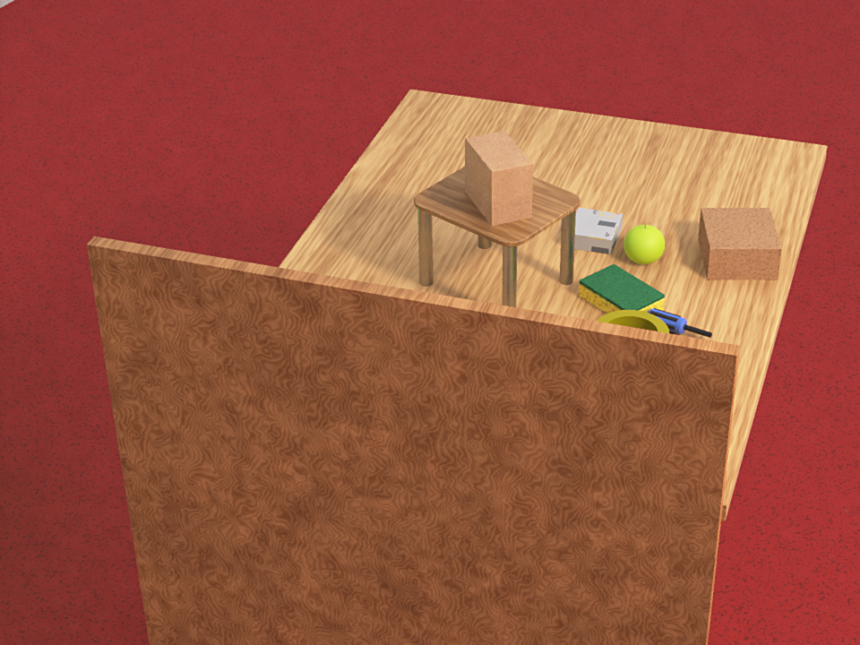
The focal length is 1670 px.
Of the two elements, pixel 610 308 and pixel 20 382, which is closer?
pixel 610 308

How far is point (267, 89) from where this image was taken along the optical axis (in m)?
5.06

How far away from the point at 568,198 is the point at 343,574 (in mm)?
672

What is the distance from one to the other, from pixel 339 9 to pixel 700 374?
389.8 cm

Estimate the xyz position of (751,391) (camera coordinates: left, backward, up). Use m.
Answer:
(-0.449, -2.336, -0.096)

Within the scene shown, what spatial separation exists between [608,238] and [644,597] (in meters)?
0.74

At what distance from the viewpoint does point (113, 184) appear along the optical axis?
4.60 m

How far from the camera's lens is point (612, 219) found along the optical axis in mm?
2666

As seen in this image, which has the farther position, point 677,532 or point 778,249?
point 778,249

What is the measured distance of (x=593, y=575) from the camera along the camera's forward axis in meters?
2.06

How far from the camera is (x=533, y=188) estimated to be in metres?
2.51

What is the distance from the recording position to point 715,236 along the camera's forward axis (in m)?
2.57

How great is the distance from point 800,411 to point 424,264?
57.65 inches

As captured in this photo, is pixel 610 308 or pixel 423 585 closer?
pixel 423 585

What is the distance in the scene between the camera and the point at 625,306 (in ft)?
8.07

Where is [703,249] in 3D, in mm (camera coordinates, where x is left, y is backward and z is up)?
(-426, -2605, 114)

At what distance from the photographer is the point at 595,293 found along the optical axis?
8.213 ft
